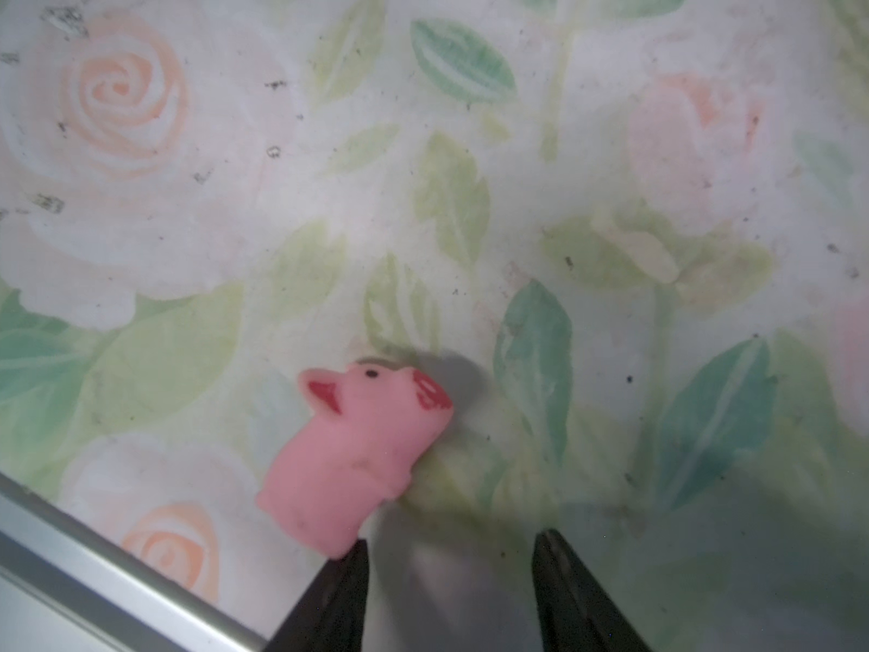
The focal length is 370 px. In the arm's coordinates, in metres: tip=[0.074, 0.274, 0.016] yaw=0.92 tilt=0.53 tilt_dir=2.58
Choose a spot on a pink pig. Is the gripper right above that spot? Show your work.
Pink pig: at (344, 465)
Where the gripper would land: (443, 534)
Gap right in the image ≈ -0.020 m
Gap up in the image ≈ 0.023 m
Image right, in the arm's axes = (cos(yaw), sin(yaw)) = (cos(0.92), sin(0.92)) = (0.606, 0.796)
Image up, in the arm's axes = (-sin(yaw), cos(yaw)) = (-0.796, 0.606)
Move = gap right · image right + gap up · image up = -0.020 · (0.606, 0.796) + 0.023 · (-0.796, 0.606) = (-0.030, -0.002) m
Target = tip + move = (0.074, 0.274) + (-0.030, -0.002) = (0.044, 0.272) m
Length of the move = √((-0.030)² + (-0.002)²) = 0.030 m
Lined up (within 0.02 m)? 0.030 ≥ 0.02, so no
